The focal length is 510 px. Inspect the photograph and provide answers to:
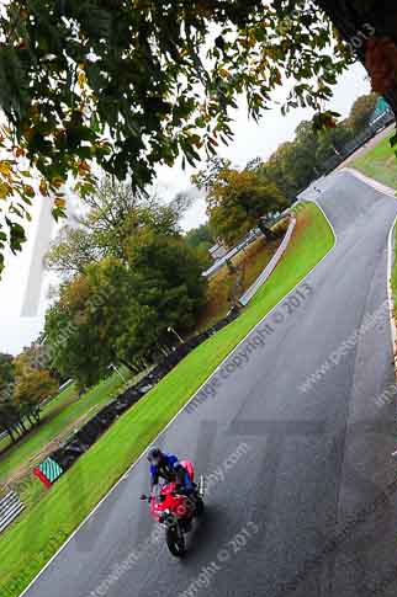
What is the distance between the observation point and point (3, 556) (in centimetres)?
1458

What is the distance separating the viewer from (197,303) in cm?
3926

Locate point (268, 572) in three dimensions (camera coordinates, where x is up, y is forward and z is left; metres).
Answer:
(-3.55, 6.83, -0.87)

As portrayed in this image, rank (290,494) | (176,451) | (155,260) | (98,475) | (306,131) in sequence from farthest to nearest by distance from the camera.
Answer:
1. (306,131)
2. (155,260)
3. (98,475)
4. (176,451)
5. (290,494)

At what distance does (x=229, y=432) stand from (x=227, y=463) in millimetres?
1784

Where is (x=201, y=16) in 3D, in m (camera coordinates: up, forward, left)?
(2.48, 4.46, -0.02)

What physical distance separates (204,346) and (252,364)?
34.7 ft

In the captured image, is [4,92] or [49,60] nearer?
[4,92]

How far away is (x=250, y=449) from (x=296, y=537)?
11.6 ft

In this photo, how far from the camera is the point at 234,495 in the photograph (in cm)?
920

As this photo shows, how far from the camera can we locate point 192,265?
40.2 m

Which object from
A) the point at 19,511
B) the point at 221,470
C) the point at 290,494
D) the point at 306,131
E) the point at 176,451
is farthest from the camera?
the point at 306,131

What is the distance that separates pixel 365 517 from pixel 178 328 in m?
31.4

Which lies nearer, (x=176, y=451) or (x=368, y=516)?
(x=368, y=516)

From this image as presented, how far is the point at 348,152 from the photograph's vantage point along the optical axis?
73.1m

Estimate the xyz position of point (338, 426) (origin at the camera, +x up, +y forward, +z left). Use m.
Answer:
(-2.27, 9.43, -2.45)

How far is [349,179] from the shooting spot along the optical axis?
4977 centimetres

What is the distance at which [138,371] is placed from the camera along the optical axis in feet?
123

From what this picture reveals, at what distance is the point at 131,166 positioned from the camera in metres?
4.19

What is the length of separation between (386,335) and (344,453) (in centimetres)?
449

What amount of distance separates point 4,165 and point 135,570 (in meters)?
7.14

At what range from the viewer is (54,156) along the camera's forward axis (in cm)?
458
